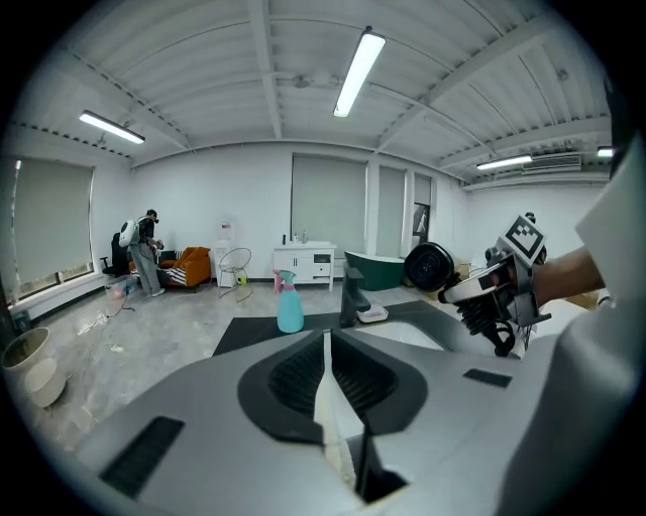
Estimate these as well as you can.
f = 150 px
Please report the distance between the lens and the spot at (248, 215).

From the viewpoint of this photo, the spot at (248, 215) is 2.56 m away.

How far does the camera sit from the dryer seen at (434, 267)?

The distance between the camera and the dryer seen at (434, 267) comes out to 0.18 m.

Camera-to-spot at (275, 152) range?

The camera depth at the spot at (275, 152) is 2.45 m.

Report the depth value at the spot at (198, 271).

Along the camera's viewing axis, the spot at (198, 271) is 2.19 m out.

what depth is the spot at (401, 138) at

The spot at (401, 138) lies at roughly 2.22 m from the camera.

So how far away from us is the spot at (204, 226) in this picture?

In this image, the depth of the spot at (204, 226) is roughly 2.43 m.

